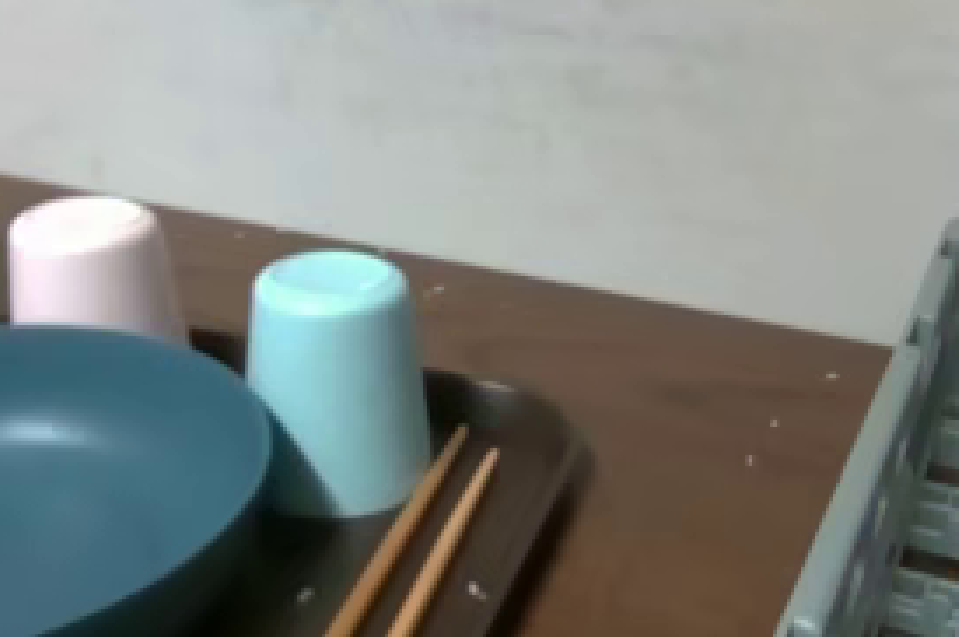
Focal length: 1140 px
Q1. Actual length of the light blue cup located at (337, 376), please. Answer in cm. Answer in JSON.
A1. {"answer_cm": 10.0}

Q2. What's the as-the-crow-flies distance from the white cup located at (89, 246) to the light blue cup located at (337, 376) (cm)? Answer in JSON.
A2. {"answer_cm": 12.1}

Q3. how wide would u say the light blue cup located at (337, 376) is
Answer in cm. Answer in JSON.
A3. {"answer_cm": 6.1}

